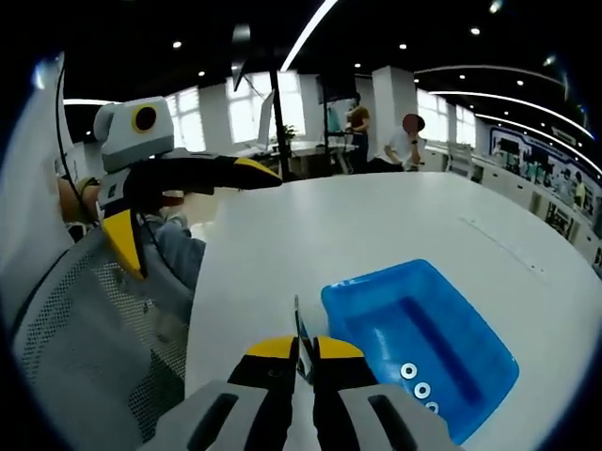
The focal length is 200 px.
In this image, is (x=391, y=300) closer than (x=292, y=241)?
Yes

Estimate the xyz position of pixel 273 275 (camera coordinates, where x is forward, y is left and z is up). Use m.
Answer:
(0.268, 0.042, -0.050)

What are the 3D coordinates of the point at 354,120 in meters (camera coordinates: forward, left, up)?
(2.026, -0.604, 1.430)

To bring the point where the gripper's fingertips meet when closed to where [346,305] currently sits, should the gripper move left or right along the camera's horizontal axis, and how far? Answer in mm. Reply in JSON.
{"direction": "right", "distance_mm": 37}

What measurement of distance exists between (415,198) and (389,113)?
11.152 feet

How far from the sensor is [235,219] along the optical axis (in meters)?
0.447

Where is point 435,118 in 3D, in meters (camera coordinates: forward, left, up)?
(3.508, -3.317, 3.060)

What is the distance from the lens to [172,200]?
0.186 meters

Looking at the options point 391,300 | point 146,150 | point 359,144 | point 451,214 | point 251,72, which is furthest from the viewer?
point 251,72

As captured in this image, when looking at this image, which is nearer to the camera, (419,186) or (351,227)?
(351,227)

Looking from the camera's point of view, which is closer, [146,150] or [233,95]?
[146,150]

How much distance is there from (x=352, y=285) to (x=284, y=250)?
16.8 centimetres

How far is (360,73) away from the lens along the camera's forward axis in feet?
10.137

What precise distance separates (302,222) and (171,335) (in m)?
0.311

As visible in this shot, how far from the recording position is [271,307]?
219 millimetres

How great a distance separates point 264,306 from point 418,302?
176mm

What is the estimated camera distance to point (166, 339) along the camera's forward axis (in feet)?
0.572

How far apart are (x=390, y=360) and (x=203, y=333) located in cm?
19.6

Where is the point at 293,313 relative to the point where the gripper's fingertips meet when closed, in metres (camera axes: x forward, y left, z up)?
(0.085, 0.016, -0.020)

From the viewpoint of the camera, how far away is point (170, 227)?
28.82 inches

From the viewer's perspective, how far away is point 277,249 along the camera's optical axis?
32.4 centimetres

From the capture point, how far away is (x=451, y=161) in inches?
78.08

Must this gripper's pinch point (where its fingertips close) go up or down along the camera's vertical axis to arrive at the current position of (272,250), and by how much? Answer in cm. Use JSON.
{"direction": "up", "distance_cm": 4.4}

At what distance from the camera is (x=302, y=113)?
357.2cm

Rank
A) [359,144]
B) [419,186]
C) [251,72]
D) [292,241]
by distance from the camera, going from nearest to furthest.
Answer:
[292,241] → [419,186] → [359,144] → [251,72]

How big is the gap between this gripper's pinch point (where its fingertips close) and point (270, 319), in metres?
0.092

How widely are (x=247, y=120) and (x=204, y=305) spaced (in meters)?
4.179
